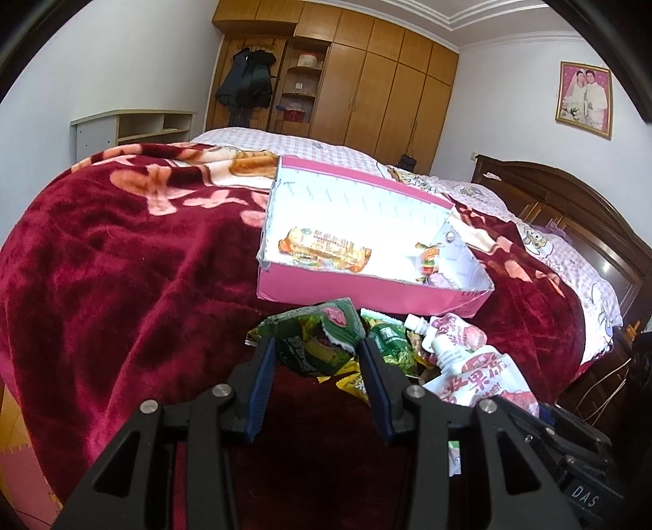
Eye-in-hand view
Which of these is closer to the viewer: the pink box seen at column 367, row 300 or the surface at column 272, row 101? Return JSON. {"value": "pink box seen at column 367, row 300"}
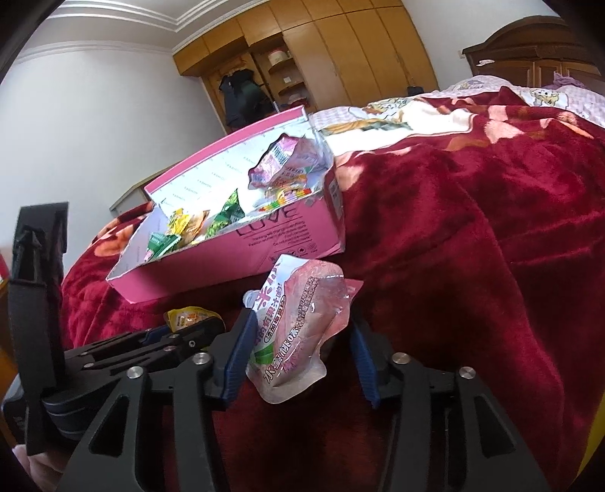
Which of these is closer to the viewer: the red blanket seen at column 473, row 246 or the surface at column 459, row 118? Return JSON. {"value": "red blanket seen at column 473, row 246"}
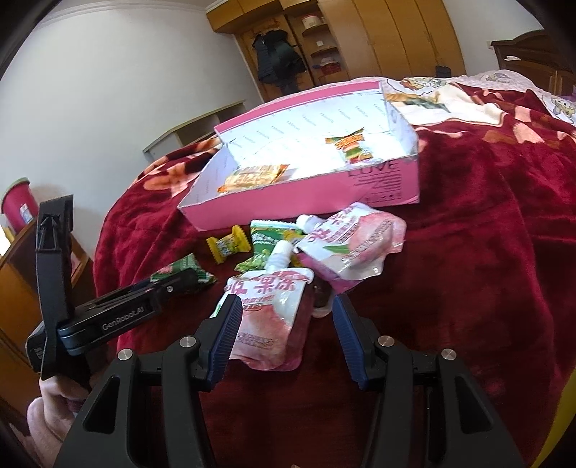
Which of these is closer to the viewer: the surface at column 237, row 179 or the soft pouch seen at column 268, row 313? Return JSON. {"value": "soft pouch seen at column 268, row 313"}
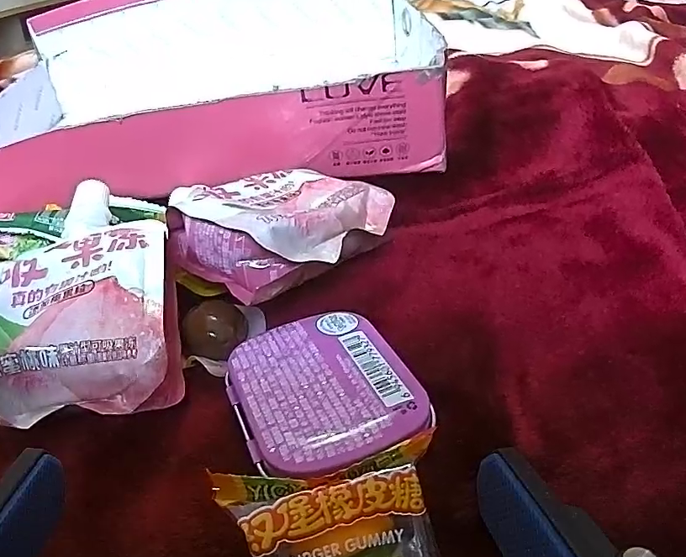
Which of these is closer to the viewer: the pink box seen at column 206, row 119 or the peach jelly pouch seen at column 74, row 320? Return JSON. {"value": "peach jelly pouch"}
